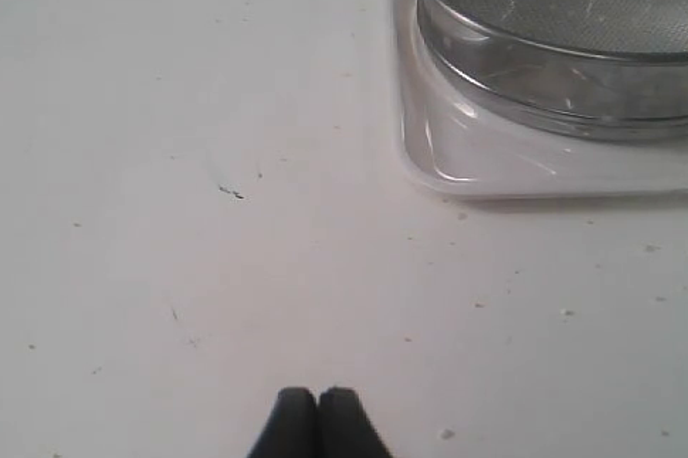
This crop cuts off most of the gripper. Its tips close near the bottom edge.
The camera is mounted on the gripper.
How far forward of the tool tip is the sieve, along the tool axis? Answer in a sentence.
It's 187mm.

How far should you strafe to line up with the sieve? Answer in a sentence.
It's 113mm right.

